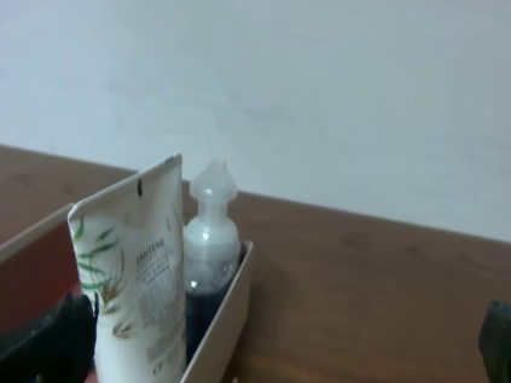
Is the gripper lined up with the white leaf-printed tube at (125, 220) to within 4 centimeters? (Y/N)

N

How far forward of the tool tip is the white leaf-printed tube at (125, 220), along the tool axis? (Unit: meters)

0.085

